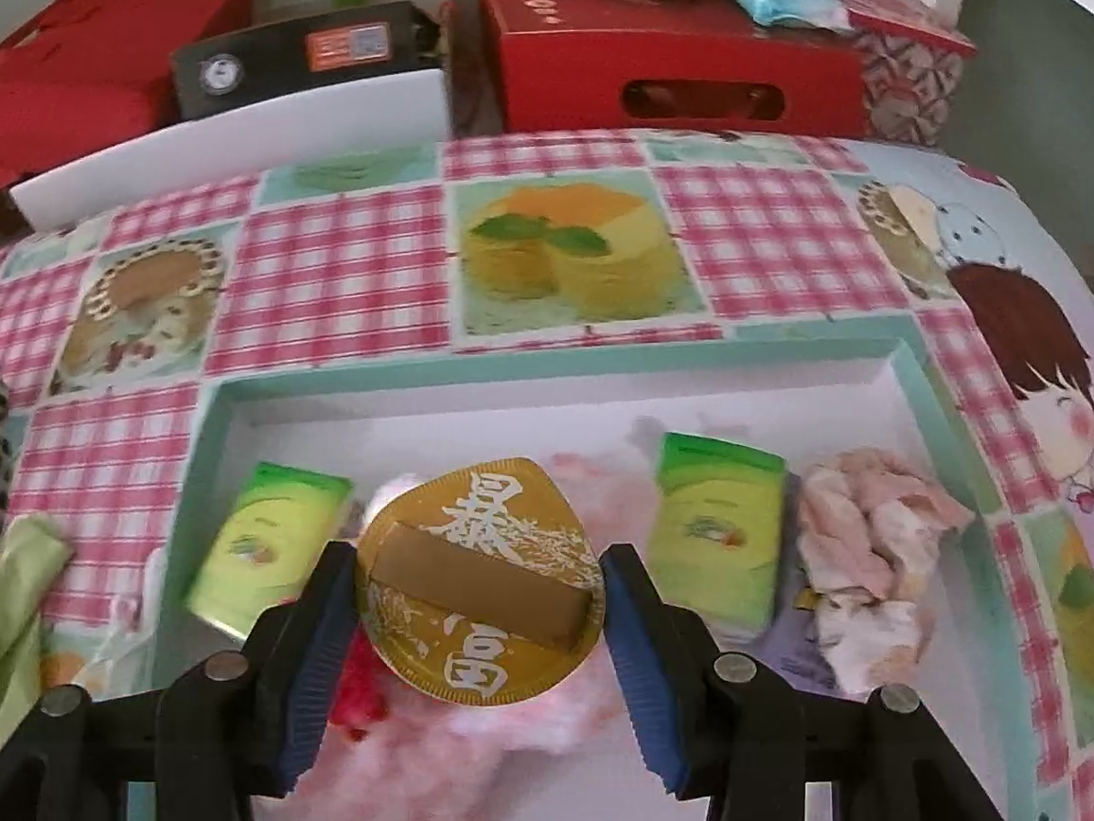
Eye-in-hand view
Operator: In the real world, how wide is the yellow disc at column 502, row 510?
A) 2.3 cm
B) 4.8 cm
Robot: B
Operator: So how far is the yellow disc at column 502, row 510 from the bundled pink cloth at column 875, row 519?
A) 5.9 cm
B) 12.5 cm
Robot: B
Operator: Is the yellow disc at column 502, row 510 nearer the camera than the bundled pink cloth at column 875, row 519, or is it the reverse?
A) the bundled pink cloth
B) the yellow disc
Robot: B
